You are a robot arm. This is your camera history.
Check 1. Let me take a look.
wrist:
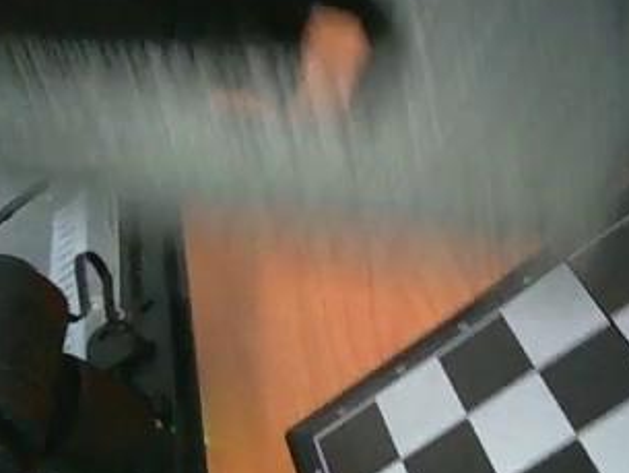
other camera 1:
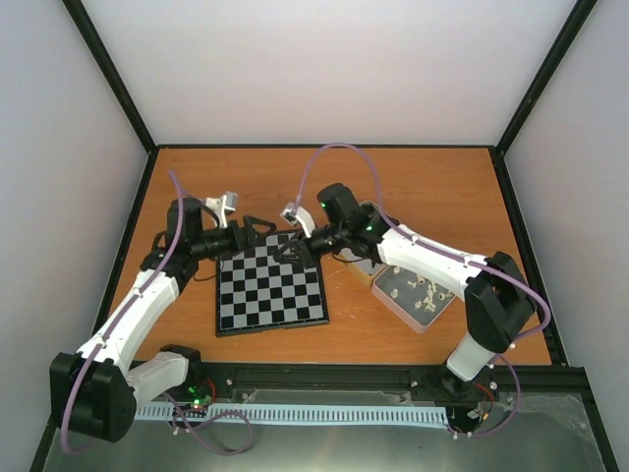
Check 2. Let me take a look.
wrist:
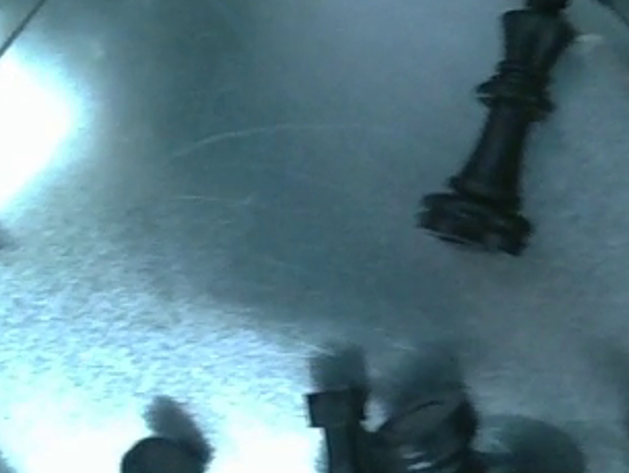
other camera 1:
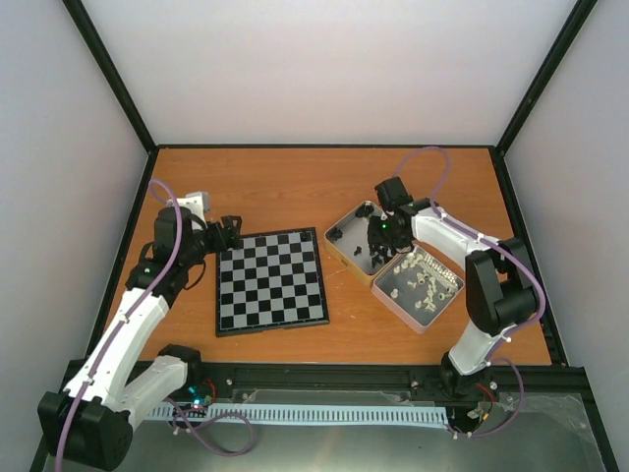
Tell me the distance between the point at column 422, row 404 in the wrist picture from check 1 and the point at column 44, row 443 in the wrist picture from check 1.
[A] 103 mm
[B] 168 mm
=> [B] 168 mm
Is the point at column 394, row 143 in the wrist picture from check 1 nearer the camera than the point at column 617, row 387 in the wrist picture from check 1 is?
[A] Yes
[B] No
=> [A] Yes
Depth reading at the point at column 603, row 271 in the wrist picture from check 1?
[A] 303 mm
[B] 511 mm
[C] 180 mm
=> [A] 303 mm
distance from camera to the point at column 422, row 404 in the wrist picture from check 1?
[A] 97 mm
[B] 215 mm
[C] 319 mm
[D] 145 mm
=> [C] 319 mm
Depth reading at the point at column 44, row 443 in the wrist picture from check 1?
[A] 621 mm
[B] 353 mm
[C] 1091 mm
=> [B] 353 mm
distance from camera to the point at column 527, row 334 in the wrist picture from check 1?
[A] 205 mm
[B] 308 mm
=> [B] 308 mm
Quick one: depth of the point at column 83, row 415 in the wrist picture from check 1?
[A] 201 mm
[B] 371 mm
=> [B] 371 mm
